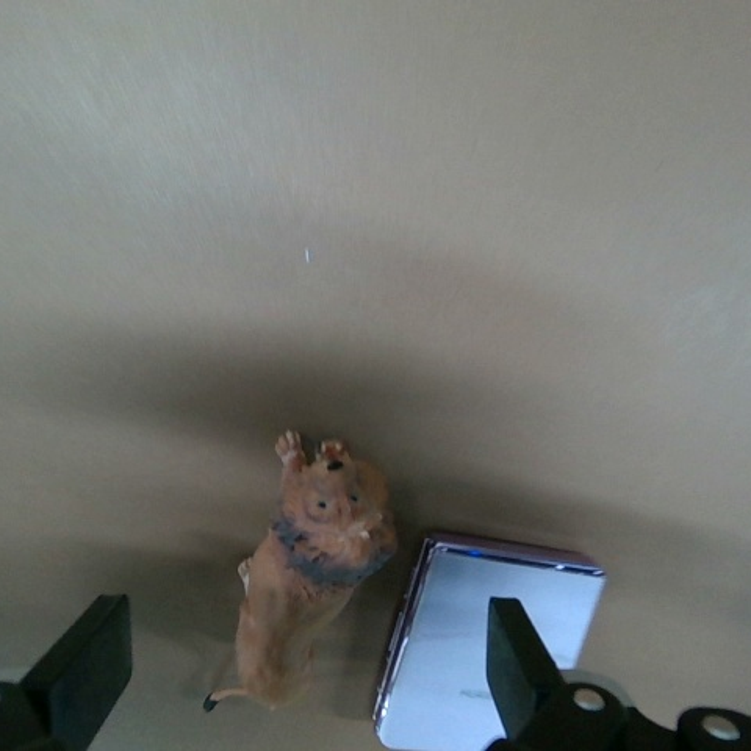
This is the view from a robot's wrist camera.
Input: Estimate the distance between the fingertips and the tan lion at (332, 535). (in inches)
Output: 0.8
